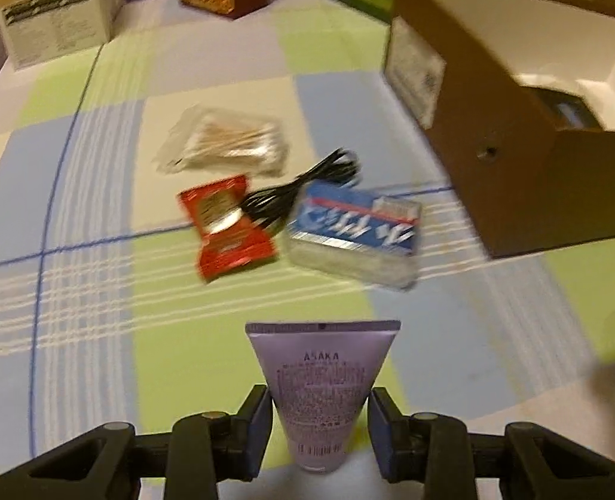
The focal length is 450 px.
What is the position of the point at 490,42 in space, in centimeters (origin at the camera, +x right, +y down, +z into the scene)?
(19.7, -23.1, 42.3)

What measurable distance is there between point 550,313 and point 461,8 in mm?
308

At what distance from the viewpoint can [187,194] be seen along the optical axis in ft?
1.022

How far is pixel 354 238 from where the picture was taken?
271 millimetres

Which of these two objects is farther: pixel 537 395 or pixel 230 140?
pixel 230 140

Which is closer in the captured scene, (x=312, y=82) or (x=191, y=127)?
(x=191, y=127)

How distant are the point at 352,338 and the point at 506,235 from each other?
199 millimetres

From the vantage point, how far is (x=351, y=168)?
33.5 centimetres

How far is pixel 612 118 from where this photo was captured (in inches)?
17.17

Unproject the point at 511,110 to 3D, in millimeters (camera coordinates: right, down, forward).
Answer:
(124, -88, 246)

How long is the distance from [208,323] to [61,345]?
0.099 metres

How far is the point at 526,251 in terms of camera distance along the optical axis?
1.000ft

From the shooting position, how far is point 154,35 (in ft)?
1.593

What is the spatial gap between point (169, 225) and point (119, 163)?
0.089 meters

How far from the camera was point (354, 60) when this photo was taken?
1.495 ft

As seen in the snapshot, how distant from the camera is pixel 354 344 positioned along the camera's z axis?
0.127 m

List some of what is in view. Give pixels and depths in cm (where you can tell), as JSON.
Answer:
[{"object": "red sachet", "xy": [229, 228], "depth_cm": 28.3}, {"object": "lilac tube", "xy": [322, 381], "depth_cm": 13.4}, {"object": "blue-labelled clear case", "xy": [357, 241]}, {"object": "box", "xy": [560, 171], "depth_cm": 23.4}, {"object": "black cable", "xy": [300, 189]}]

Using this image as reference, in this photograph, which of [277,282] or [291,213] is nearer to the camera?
[277,282]
